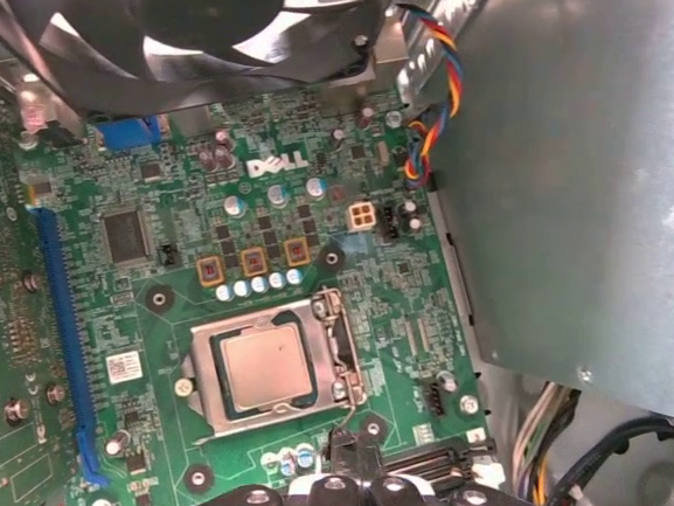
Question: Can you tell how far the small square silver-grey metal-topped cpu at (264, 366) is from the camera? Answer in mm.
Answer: It's 190 millimeters away.

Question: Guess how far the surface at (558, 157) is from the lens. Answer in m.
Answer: It's roughly 0.132 meters from the lens.

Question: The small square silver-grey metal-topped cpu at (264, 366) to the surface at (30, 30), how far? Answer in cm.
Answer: About 13.6 centimeters, straight-line.

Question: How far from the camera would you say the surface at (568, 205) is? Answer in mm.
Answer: Roughly 133 millimeters.

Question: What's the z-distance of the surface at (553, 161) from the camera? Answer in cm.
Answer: About 13.6 centimeters.

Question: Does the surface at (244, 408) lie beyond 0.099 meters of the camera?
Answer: yes

